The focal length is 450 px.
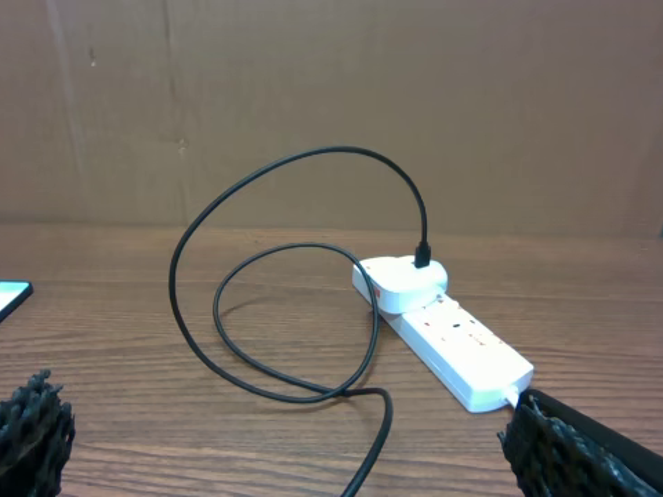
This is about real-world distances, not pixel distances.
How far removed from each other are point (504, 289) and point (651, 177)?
290 mm

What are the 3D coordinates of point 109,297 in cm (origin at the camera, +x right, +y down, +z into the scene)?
(-23.4, 5.2, 45.5)

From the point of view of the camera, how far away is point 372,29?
0.53m

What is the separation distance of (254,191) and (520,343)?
1.232 ft

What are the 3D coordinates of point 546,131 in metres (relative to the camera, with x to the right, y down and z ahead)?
(0.270, -0.148, 0.586)

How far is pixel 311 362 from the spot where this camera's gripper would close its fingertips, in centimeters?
29.2

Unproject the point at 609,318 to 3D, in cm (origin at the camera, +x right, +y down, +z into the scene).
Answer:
(27.3, 6.9, 46.2)

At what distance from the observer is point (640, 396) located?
14.37 inches

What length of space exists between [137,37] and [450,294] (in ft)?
1.55

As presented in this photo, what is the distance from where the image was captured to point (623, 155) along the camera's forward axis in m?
0.60

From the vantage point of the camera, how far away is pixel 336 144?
1.928 ft

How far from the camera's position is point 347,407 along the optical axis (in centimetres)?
33.7

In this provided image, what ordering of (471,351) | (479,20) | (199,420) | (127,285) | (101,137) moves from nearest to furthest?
(199,420)
(471,351)
(127,285)
(479,20)
(101,137)

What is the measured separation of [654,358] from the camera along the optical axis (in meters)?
0.41

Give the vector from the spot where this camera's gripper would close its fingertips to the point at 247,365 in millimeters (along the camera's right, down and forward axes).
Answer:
(-63, 64, 280)

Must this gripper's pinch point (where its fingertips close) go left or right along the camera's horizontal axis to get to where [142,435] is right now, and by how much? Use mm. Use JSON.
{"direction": "left", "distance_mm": 123}

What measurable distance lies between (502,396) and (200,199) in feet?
1.48

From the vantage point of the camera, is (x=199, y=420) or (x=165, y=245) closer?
(x=199, y=420)

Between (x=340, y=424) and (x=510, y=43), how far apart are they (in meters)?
0.47

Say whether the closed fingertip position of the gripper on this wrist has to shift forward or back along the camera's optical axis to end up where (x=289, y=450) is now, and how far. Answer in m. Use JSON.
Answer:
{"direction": "forward", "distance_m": 0.205}

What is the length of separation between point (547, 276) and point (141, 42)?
1.827 ft

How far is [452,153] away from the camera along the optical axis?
0.60 meters

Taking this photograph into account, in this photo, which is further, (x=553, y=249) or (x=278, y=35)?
(x=553, y=249)

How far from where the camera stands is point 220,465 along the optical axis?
0.28 metres

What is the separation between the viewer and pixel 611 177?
616mm

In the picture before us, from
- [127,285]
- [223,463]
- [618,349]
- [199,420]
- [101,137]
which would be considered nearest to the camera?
[223,463]

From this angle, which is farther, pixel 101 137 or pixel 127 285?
pixel 101 137
